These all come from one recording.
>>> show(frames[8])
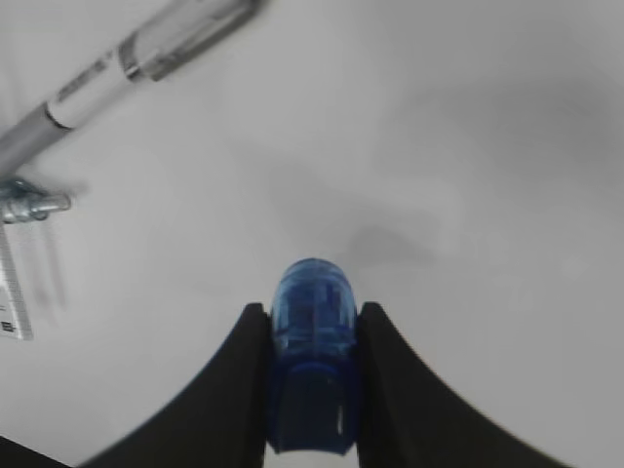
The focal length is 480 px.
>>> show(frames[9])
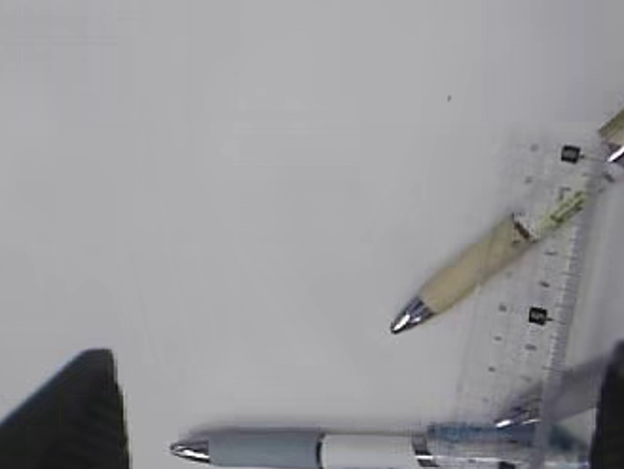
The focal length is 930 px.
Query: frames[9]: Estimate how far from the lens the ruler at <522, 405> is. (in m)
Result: 0.283
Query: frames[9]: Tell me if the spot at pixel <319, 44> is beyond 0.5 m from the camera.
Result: No.
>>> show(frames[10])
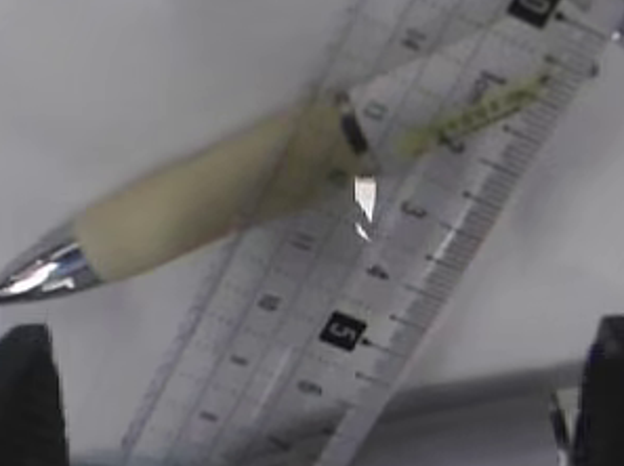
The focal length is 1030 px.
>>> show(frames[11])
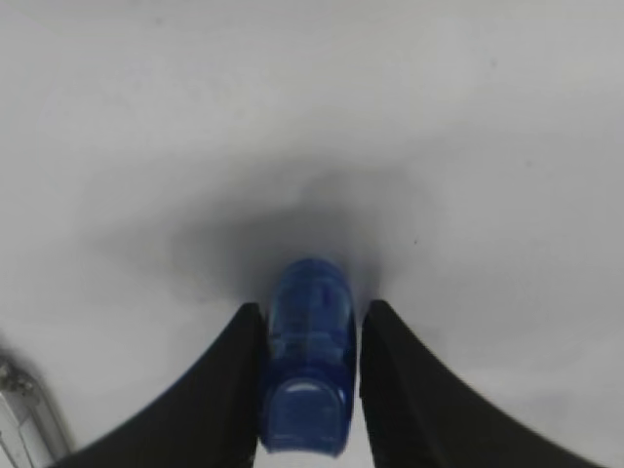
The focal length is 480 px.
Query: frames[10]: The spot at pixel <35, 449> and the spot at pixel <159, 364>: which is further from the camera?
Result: spot at pixel <159, 364>
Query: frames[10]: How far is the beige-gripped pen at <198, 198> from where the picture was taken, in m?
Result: 0.132
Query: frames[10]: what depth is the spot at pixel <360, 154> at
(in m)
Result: 0.126
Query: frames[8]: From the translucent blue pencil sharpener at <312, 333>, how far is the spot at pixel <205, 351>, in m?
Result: 0.126
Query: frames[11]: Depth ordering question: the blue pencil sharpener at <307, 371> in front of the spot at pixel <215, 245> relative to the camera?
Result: Yes.
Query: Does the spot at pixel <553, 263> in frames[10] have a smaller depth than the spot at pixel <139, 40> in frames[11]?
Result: No.
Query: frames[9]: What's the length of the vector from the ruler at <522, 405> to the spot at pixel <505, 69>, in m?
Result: 0.102
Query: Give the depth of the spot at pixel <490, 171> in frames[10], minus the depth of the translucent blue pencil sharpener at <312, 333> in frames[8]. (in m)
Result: 0.033
